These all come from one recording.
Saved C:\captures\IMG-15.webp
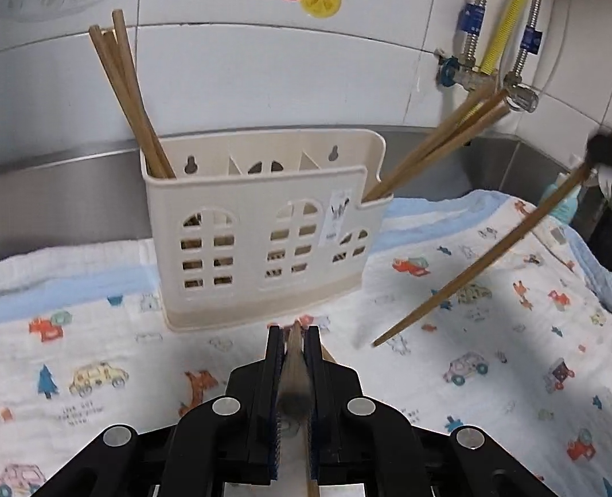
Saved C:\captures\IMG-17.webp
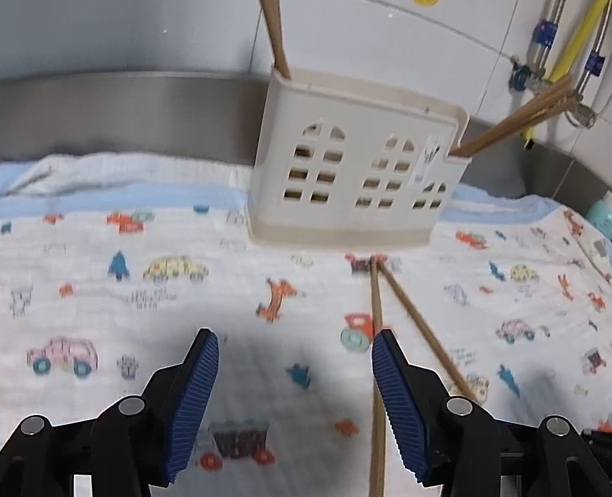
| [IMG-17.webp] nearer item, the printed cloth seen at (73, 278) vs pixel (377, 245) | the printed cloth seen at (73, 278) |
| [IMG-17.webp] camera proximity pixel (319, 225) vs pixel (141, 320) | pixel (141, 320) |
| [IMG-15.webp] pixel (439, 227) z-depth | 18.5 inches |
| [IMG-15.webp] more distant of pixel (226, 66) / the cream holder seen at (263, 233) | pixel (226, 66) |
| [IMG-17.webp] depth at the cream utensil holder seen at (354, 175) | 10.8 inches |
